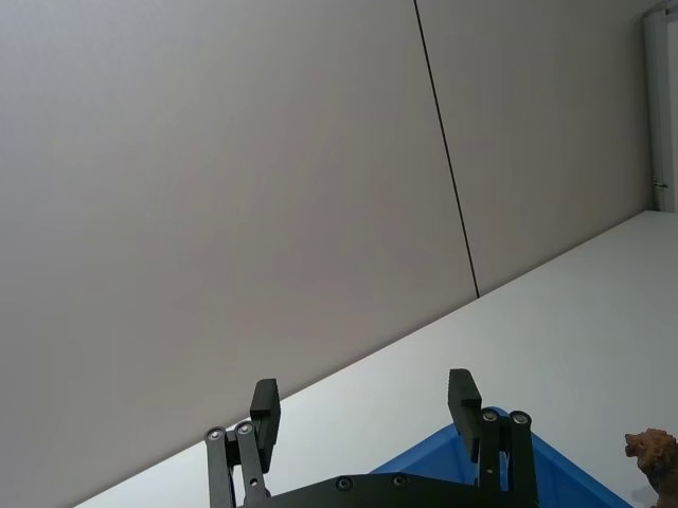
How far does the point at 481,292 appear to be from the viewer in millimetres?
689

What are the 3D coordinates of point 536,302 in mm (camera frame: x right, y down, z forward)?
(293, 81, 623)

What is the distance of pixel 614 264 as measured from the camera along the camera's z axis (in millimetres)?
661

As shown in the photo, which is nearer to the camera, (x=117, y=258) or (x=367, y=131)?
(x=117, y=258)

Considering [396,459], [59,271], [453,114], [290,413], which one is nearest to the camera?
[396,459]

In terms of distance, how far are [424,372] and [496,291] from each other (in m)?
0.22

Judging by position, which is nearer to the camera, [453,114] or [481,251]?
[453,114]

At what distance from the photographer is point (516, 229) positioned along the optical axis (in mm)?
696

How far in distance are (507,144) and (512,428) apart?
23.30 inches

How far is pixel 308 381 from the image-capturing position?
58.8 cm

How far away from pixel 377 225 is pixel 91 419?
42.7 cm

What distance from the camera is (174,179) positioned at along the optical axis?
0.47 metres

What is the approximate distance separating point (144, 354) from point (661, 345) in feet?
1.97

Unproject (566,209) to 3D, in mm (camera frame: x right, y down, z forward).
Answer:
(397, -69, 732)

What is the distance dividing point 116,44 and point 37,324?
308 millimetres

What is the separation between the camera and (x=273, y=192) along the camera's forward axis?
523 millimetres

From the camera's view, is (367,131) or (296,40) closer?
(296,40)

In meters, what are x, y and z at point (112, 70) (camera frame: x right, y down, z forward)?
(-0.240, -0.187, 0.435)

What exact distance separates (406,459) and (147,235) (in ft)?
1.17

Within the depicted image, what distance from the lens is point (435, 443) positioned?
0.34m

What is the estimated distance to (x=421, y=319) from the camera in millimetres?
649

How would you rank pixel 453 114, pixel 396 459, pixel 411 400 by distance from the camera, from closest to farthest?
pixel 396 459
pixel 411 400
pixel 453 114

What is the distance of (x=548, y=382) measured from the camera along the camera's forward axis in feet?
1.54
